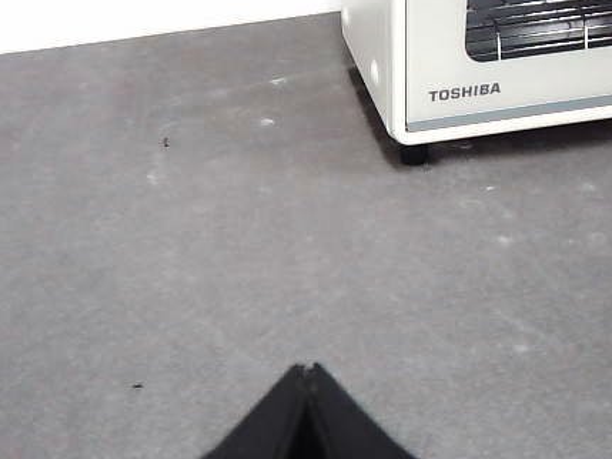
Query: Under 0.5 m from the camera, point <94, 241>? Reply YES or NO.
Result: YES
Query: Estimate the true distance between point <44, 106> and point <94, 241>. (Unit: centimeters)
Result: approx. 22.8 cm
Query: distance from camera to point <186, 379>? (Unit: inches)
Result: approx. 10.8 in
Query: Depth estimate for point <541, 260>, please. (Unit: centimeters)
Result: approx. 32.1 cm
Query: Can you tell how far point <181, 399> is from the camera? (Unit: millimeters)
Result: approx. 265 mm
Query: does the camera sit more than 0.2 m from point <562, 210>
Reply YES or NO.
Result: YES
